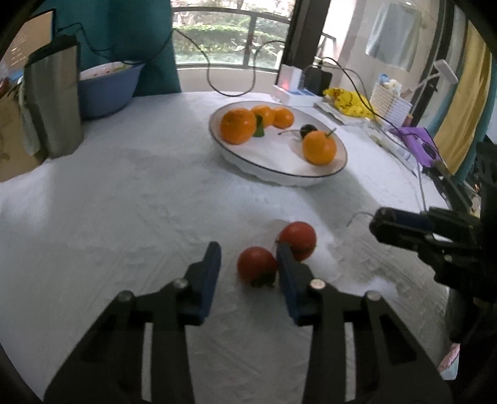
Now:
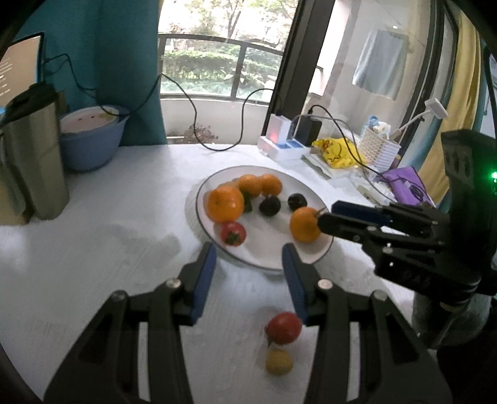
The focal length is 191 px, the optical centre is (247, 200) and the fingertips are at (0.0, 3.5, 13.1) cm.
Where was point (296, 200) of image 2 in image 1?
[308, 129]
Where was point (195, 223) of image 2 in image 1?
[209, 144]
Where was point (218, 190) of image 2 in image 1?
[231, 110]
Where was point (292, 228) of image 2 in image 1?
[304, 151]
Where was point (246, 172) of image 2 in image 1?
[259, 104]
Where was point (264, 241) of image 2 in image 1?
[277, 158]
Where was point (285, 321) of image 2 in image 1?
[298, 230]
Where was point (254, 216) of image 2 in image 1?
[267, 139]
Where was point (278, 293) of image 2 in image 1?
[292, 205]
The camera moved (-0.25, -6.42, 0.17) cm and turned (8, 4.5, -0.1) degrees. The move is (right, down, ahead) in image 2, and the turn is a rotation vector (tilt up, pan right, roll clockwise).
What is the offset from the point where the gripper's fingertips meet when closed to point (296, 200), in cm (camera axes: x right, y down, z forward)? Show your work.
Match in image 1: (308, 129)
Lens distortion: too large to triangulate
Estimated depth ≈ 26.0 cm
Right of the camera ≈ 6.9 cm
Down from the camera ≈ 0.1 cm
From the fingertips = (right, down, depth) - fingertips = (6.9, 0.1, 26.0) - (0.0, 3.5, 13.1) = (6.9, -3.4, 12.9) cm
Between the fingers? no
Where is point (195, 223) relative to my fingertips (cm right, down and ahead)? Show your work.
Match in image 1: (209, 144)
Lens distortion: too large to triangulate
Estimated depth ≈ 22.3 cm
Right of the camera ≈ -6.2 cm
Down from the camera ≈ 2.8 cm
From the fingertips = (right, down, depth) - fingertips = (-6.2, 2.8, 22.3) - (0.0, 3.5, 13.1) = (-6.2, -0.7, 9.2) cm
Between the fingers? no
